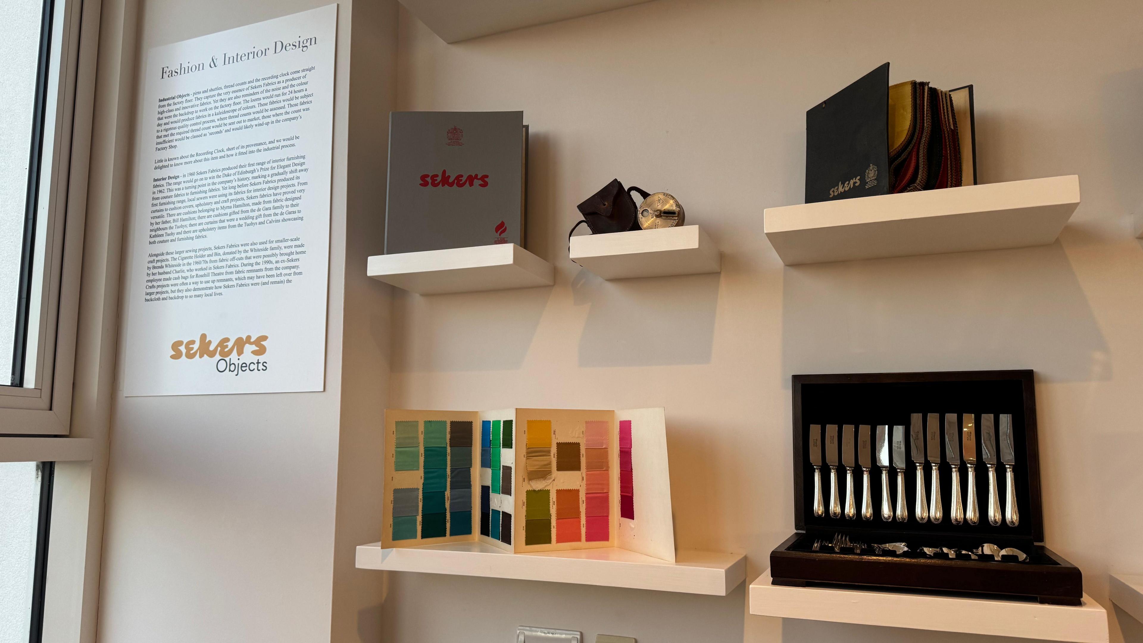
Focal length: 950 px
whats closer to the camera the grey book located at (455, 180) or the spot at pixel (1061, 61)
The spot at pixel (1061, 61).
What's the distance from my viewpoint to the dark wooden cutlery box, in feet?
About 5.4 feet.
how far between the floating white shelf located at (566, 566) and the fabric colour sample book located at (528, 480)
[feet]
About 0.6 feet.
